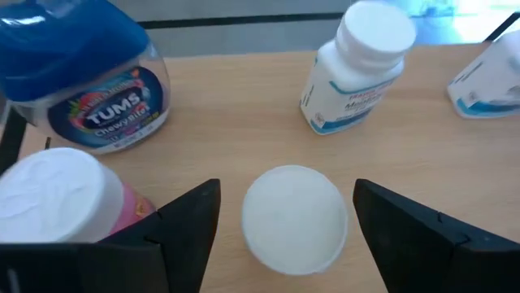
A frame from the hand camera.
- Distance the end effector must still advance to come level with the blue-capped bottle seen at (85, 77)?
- The approach depth from the fingertips to the blue-capped bottle seen at (85, 77) is about 25 millimetres.
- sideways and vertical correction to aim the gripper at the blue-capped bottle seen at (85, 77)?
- The gripper is lined up with the blue-capped bottle seen at (85, 77) once it moves 90 millimetres to the left and 45 millimetres up.
